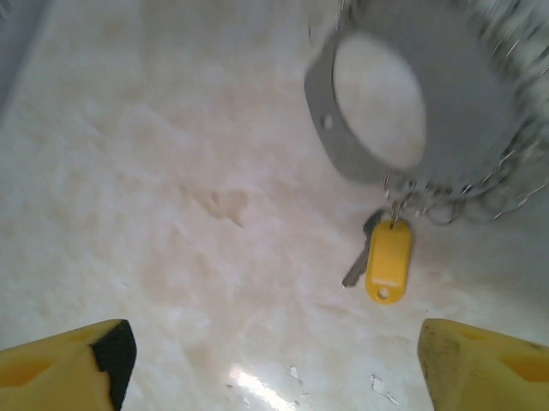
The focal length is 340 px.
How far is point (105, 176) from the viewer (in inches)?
14.09

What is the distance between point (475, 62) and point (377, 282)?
0.14 metres

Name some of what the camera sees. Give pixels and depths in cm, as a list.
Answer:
- small metal key [358,271]: 20.4 cm
- yellow tag [388,257]: 19.2 cm

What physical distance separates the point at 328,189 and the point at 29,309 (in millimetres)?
362

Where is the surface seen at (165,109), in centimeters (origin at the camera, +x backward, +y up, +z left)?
(-33.4, 10.0, 10.8)

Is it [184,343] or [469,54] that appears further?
[184,343]

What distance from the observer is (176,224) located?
0.29 meters

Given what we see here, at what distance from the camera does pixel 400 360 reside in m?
0.18

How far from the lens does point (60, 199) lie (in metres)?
0.39

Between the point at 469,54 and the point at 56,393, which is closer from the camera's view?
the point at 56,393

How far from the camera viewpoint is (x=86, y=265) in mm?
338

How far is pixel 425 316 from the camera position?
18.0 cm

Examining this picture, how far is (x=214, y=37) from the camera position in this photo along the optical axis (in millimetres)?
323

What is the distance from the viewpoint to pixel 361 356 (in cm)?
19.1

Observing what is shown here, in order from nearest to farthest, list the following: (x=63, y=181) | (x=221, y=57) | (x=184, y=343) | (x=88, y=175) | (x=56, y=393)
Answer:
(x=56, y=393) < (x=184, y=343) < (x=221, y=57) < (x=88, y=175) < (x=63, y=181)

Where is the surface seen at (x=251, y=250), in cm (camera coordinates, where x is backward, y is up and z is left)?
(-24.5, -3.0, 1.7)

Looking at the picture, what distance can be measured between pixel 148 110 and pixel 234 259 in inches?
7.76

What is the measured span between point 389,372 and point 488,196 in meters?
0.11
